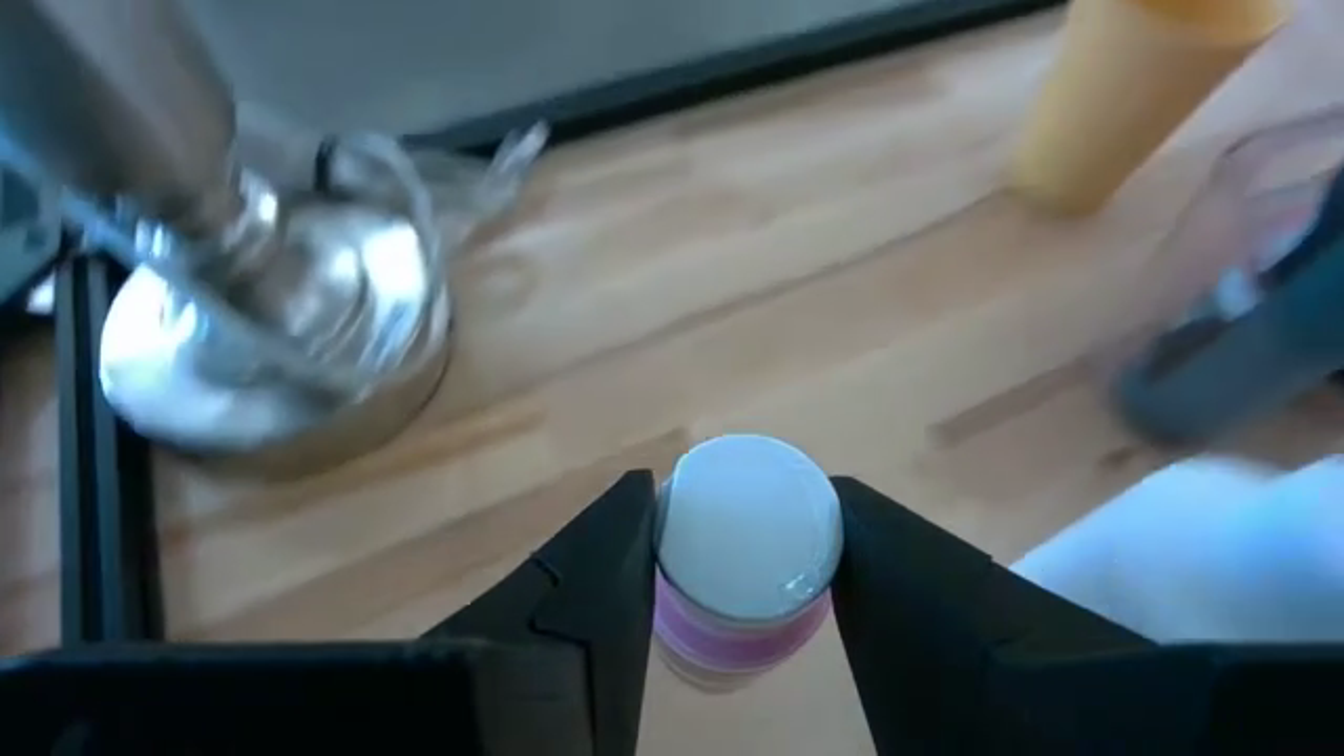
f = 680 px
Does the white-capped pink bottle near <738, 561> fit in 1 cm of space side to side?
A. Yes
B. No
B
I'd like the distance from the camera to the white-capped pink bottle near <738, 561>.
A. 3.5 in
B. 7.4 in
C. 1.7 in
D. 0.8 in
A
